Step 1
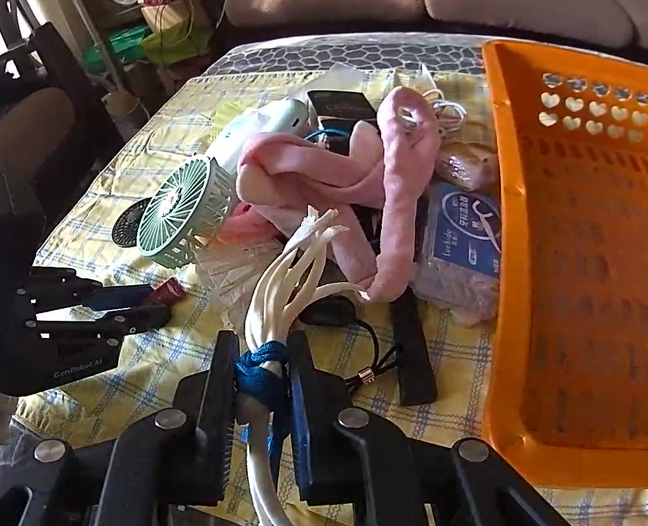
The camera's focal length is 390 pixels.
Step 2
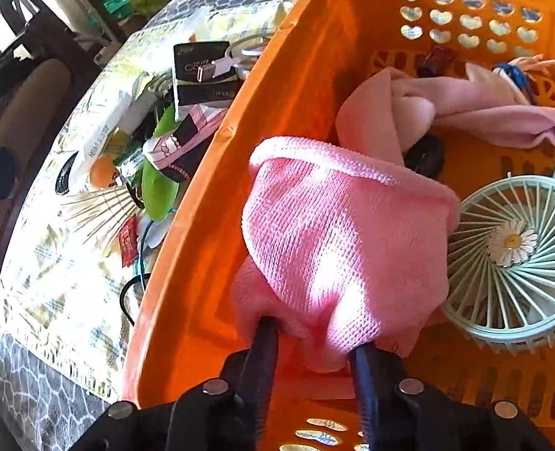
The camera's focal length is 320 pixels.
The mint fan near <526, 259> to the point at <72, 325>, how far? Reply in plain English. Straight-line distance, the mint fan near <526, 259> to the point at <72, 325>: 34.2 centimetres.
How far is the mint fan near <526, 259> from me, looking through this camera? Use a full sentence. The range from the camera to the mint fan near <526, 259> is 9.4 centimetres.
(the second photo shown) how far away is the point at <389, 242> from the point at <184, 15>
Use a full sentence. Going straight from the point at <184, 15> to the point at <389, 242> covers 56.0 centimetres.
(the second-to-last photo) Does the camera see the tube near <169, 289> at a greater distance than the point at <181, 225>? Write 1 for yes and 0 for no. 1
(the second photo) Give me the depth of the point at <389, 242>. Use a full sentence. In camera coordinates, the point at <389, 242> has a depth of 10.0 centimetres.
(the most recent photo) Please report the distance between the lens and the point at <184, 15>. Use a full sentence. The photo places the point at <184, 15> at a depth of 45.6 centimetres.
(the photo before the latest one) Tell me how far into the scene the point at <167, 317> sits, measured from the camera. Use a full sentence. Seen from the camera, the point at <167, 317> lies at a depth of 27.6 centimetres.
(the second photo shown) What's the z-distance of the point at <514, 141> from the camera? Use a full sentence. Measured from the camera, the point at <514, 141> is 16.0 centimetres away.
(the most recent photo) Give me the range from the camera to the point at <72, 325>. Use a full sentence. The estimated depth of the point at <72, 325> from the camera is 24.8 centimetres.
